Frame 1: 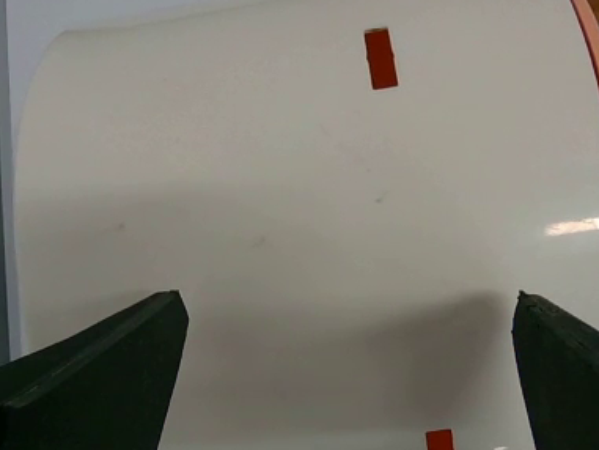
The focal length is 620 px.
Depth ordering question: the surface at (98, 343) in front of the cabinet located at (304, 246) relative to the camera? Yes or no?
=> Yes.
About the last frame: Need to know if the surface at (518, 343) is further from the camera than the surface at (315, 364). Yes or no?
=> No.
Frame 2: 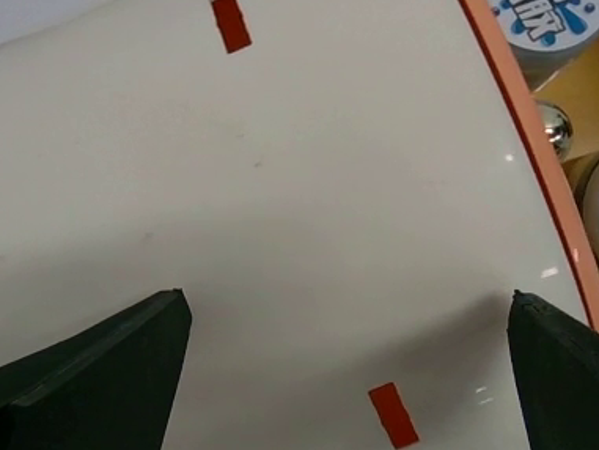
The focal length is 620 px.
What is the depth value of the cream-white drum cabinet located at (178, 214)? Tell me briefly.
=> About 15.9 cm from the camera.
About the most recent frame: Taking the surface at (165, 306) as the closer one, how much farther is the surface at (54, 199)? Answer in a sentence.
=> Depth difference is 2.6 cm.
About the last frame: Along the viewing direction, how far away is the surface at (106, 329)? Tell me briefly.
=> 12.0 cm, roughly.
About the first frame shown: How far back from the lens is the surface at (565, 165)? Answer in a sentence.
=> The camera is 15.5 cm from the surface at (565, 165).
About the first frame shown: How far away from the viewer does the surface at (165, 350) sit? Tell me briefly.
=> Close to 14.1 cm.
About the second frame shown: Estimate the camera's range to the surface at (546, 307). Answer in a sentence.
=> It's about 12.7 cm away.
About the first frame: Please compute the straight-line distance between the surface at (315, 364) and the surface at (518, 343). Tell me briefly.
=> About 5.4 cm.
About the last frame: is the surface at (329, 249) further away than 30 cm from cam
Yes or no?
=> No.
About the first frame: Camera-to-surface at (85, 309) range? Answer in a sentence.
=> It's roughly 17.6 cm from the lens.
